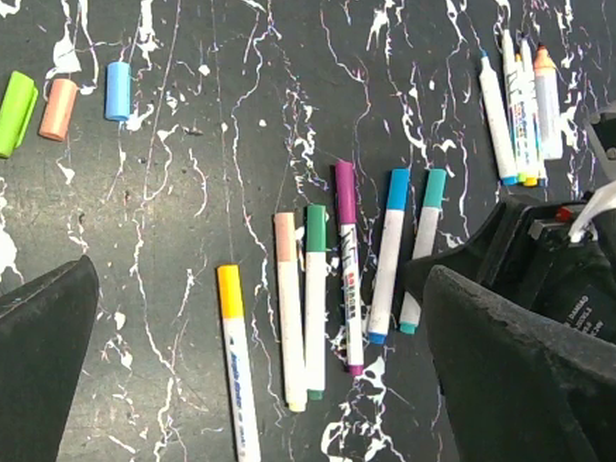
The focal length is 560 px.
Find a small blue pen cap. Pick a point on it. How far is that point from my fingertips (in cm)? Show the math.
Where the fingertips would meet: at (256, 277), depth ≈ 14.9 cm
Small blue pen cap: at (119, 110), depth ≈ 29.8 cm
Forward = object depth − fingertip depth = 29.8 − 14.9 = 14.9 cm
Right of the fingertips ≈ -7.6 cm
Down from the fingertips ≈ -7.1 cm
Total distance = √(forward² + right² + down²) = √(14.9² + (-7.6)² + (-7.1)²) = 18.2 cm
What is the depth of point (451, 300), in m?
0.127
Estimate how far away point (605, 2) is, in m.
0.550
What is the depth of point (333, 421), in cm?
36.0
